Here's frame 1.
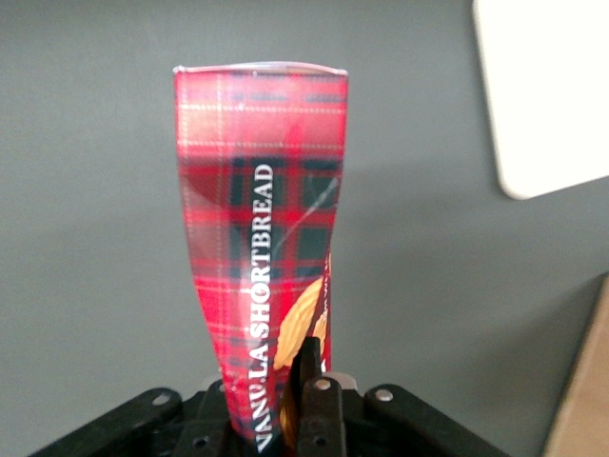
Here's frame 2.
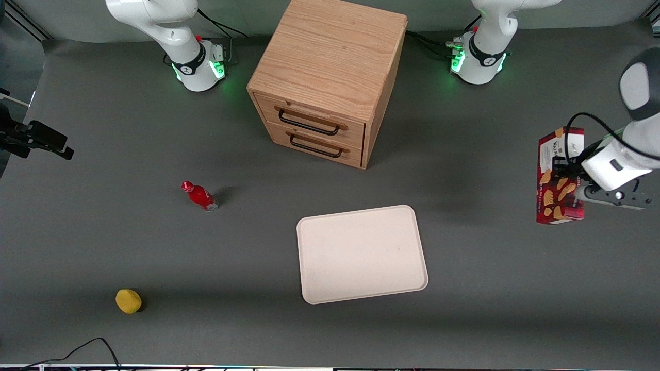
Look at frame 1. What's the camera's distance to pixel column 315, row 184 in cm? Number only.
8.1
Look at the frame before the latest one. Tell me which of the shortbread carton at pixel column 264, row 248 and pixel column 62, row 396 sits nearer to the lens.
shortbread carton at pixel column 264, row 248
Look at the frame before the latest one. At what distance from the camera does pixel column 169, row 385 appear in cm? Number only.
51.8
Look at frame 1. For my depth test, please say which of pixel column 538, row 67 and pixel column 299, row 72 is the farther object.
pixel column 538, row 67
